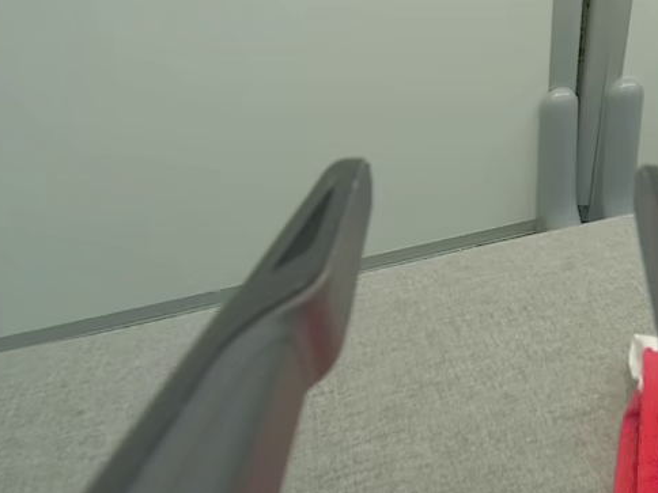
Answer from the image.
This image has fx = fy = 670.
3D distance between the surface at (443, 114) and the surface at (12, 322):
43.1 centimeters
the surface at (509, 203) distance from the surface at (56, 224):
41.3 centimeters
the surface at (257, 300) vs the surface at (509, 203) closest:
the surface at (257, 300)
